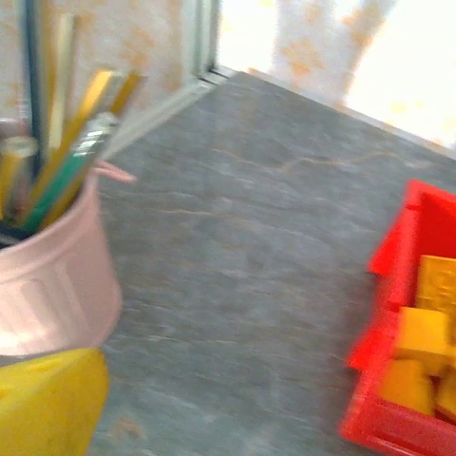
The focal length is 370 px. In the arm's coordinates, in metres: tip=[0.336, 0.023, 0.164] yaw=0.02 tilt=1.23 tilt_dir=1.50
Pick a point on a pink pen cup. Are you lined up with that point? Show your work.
Pink pen cup: pixel (38, 286)
Where the gripper would land if lowered vertically: below the image
Gap right in the image: about -0.100 m
Gap up in the image: about 0.059 m
Image right, in the arm's axes = (cos(yaw), sin(yaw)) = (cos(0.02), sin(0.02)) = (1.000, 0.020)
Image up, in the arm's axes = (-sin(yaw), cos(yaw)) = (-0.020, 1.000)
Move = gap right * image right + gap up * image up = -0.100 * (1.000, 0.020) + 0.059 * (-0.020, 1.000) = (-0.101, 0.057) m
Goal = tip + move = (0.336, 0.023) + (-0.101, 0.057) = (0.235, 0.080) m
Length of the move = sqrt((-0.101)^2 + 0.057^2) = 0.116 m
Lined up (within 0.02 m)? 0.116 >= 0.02, so no
